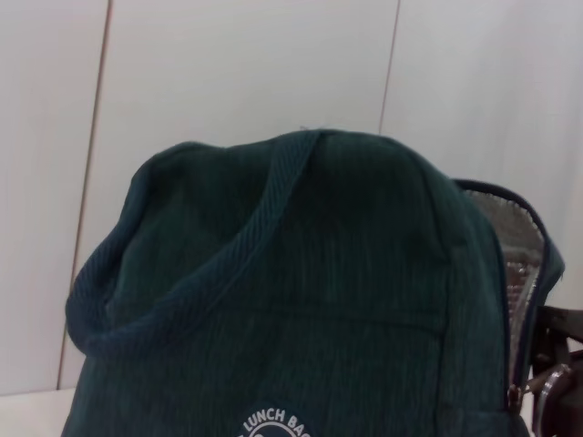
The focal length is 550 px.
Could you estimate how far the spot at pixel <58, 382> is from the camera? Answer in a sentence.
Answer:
The spot at pixel <58, 382> is at a depth of 17.9 inches.
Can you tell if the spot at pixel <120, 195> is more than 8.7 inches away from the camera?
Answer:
yes
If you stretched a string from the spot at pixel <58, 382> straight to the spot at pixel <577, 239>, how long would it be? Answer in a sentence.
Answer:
The real-world distance between the spot at pixel <58, 382> and the spot at pixel <577, 239> is approximately 46.8 inches.
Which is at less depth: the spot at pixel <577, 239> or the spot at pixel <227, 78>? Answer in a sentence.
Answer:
Of the spot at pixel <577, 239> and the spot at pixel <227, 78>, the one in front from the camera's view is the spot at pixel <227, 78>.
